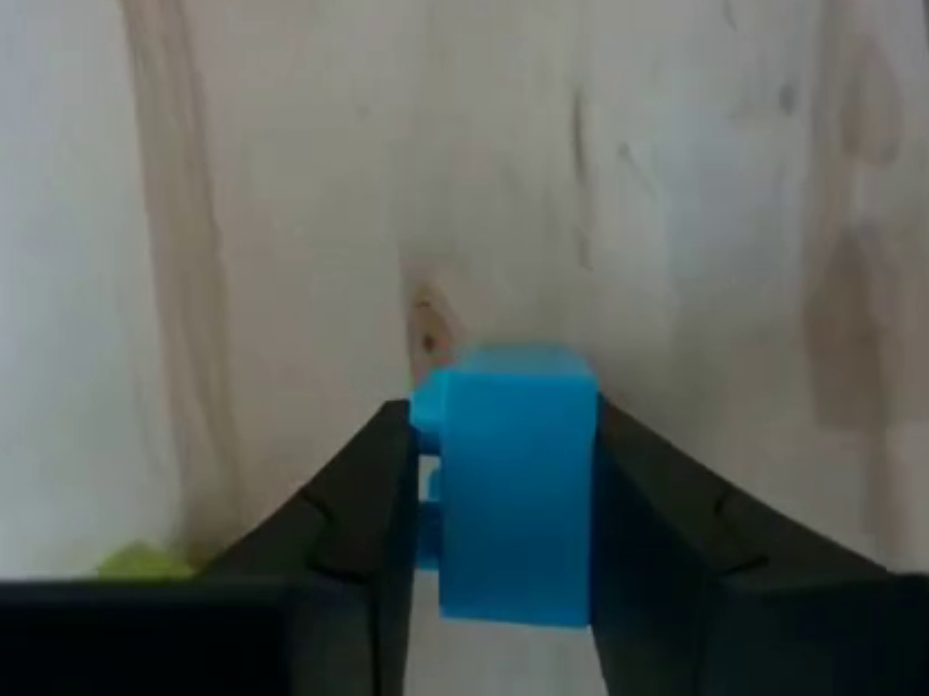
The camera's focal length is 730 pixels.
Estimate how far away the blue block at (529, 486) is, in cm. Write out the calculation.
True size ≈ 1.8 cm
Opposite edges: (439, 486), (589, 486)
Size in pixels = 589 - 439 = 150 px
Depth = focal length × true size / size in pixels = 730 × 1.8 / 150 = 8.8 cm
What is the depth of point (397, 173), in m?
0.122
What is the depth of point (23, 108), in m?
0.130
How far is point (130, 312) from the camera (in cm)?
13.0
